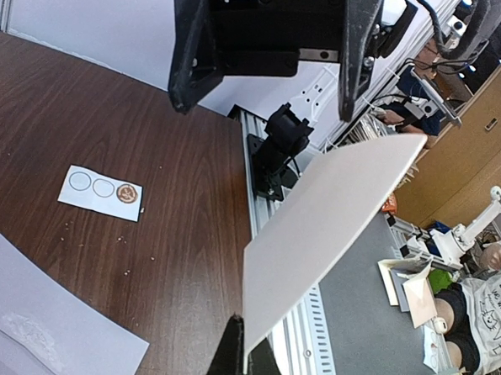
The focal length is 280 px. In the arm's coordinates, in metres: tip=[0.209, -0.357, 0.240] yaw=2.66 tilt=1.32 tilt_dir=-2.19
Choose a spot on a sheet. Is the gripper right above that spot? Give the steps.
Sheet: at (68, 336)
Where the gripper would land: (244, 328)
Gap right in the image ≈ -0.083 m
Gap up in the image ≈ 0.029 m, after correcting for the viewing angle (in raw pixels, the point is below the landing spot)
Image right, in the arm's axes = (cos(yaw), sin(yaw)) = (cos(2.66), sin(2.66)) = (-0.886, 0.463)
Image up, in the arm's axes = (-sin(yaw), cos(yaw)) = (-0.463, -0.886)
Move = gap right * image right + gap up * image up = -0.083 * (-0.886, 0.463) + 0.029 * (-0.463, -0.886) = (0.060, -0.064) m
Target = tip + move = (0.209, -0.357) + (0.060, -0.064) = (0.269, -0.421) m
Length of the move = sqrt(0.060^2 + (-0.064)^2) = 0.088 m
Lined up (within 0.02 m)? 0.088 >= 0.02, so no
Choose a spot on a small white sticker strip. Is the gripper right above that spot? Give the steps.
Small white sticker strip: at (87, 189)
Where the gripper would land: (244, 328)
Gap right in the image ≈ -0.130 m
Gap up in the image ≈ 0.224 m
Image right, in the arm's axes = (cos(yaw), sin(yaw)) = (cos(2.66), sin(2.66)) = (-0.886, 0.463)
Image up, in the arm's axes = (-sin(yaw), cos(yaw)) = (-0.463, -0.886)
Move = gap right * image right + gap up * image up = -0.130 * (-0.886, 0.463) + 0.224 * (-0.463, -0.886) = (0.011, -0.259) m
Target = tip + move = (0.209, -0.357) + (0.011, -0.259) = (0.220, -0.616) m
Length of the move = sqrt(0.011^2 + (-0.259)^2) = 0.259 m
Lined up (within 0.02 m)? 0.259 >= 0.02, so no
